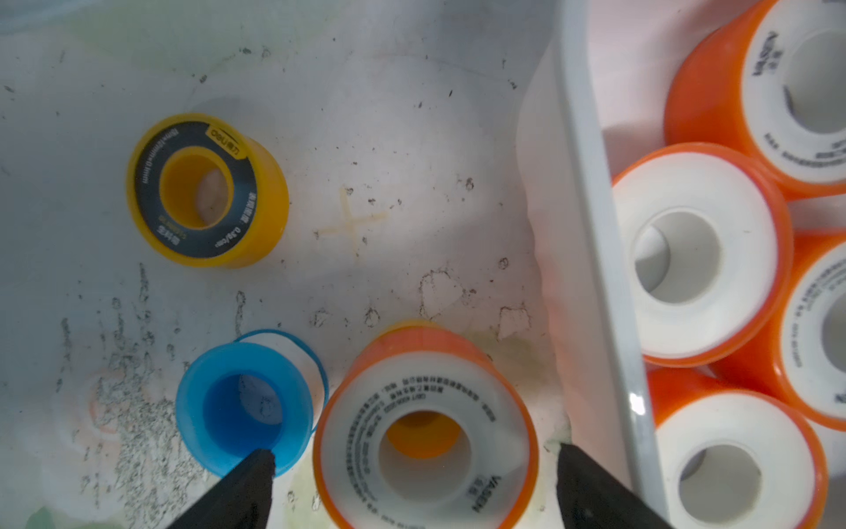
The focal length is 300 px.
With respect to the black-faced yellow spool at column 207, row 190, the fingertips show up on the right side of the frame.
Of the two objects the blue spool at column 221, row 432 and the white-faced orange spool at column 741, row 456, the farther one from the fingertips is the white-faced orange spool.
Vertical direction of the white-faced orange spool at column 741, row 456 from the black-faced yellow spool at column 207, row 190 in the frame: down
